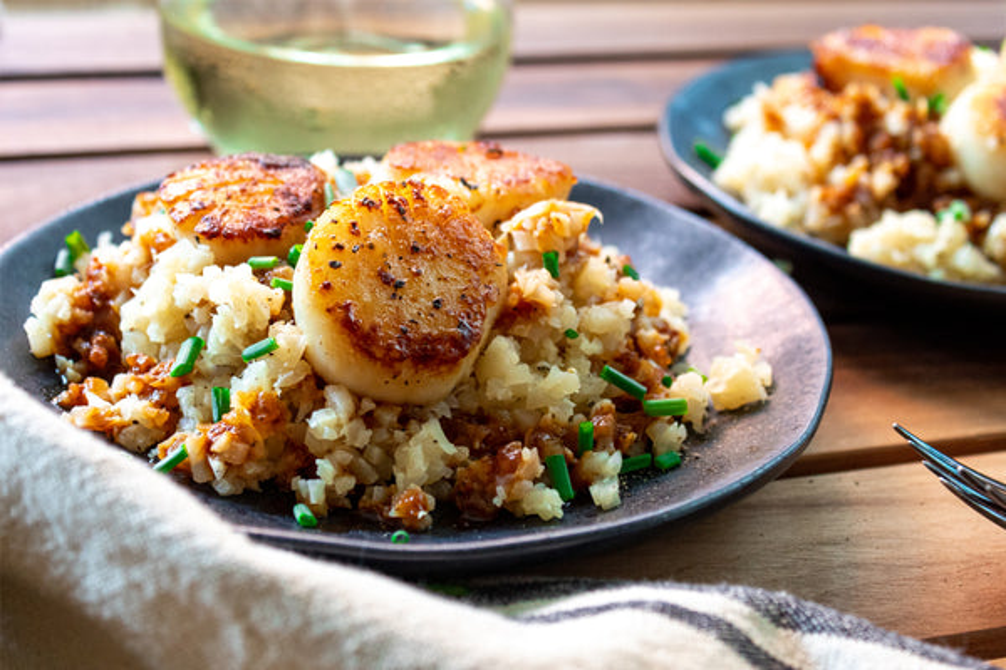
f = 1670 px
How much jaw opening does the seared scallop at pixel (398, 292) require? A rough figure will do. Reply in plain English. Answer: Side to side, the width of the seared scallop at pixel (398, 292) is about 46 millimeters.
